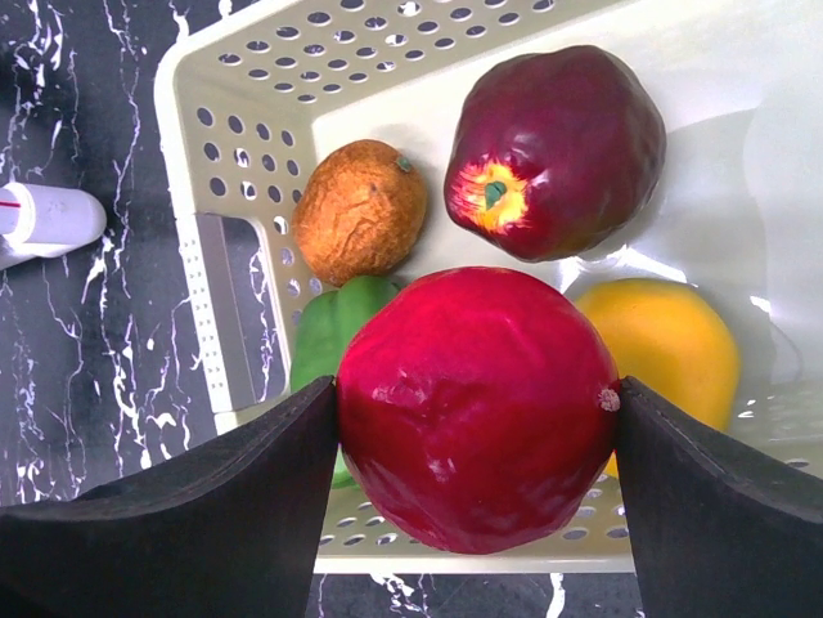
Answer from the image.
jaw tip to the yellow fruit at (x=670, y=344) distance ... 3.0 in
